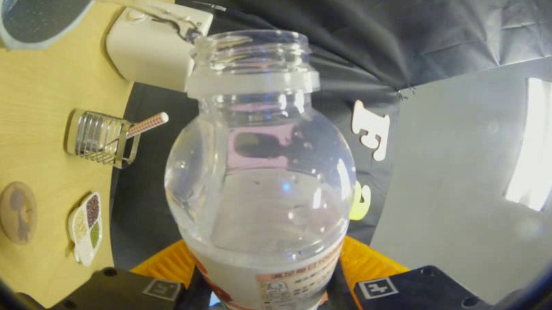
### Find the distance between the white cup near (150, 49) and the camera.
Approximately 250 mm

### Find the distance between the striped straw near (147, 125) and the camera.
Approximately 230 mm

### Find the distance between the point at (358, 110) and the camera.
Approximately 1086 mm

